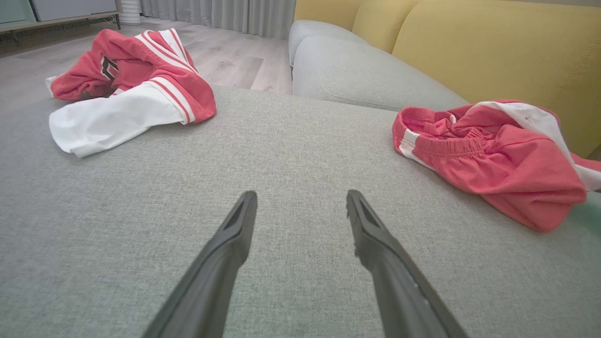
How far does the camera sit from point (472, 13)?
Around 860 millimeters.
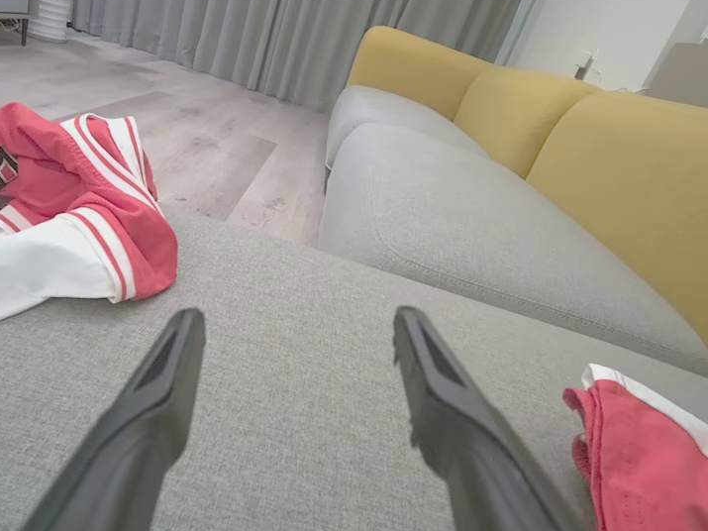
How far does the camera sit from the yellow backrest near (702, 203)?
Around 937 millimeters.
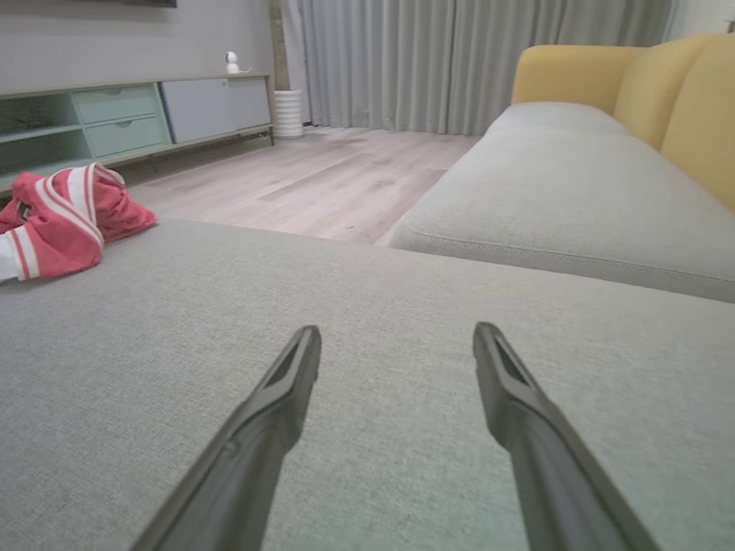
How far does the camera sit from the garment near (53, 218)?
Around 366 millimeters.
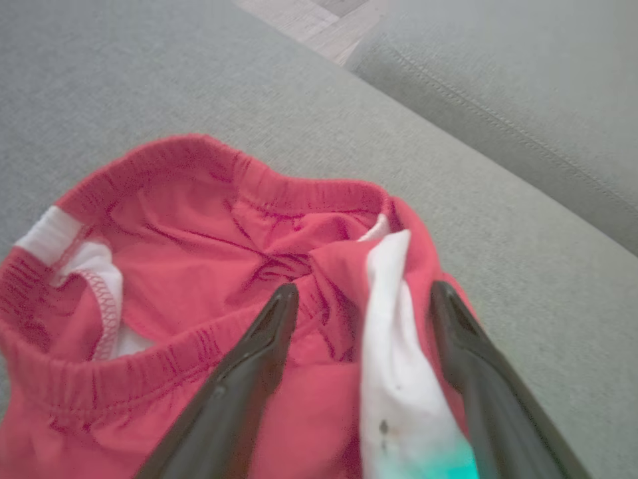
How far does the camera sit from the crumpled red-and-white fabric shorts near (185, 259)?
Around 145 millimeters.
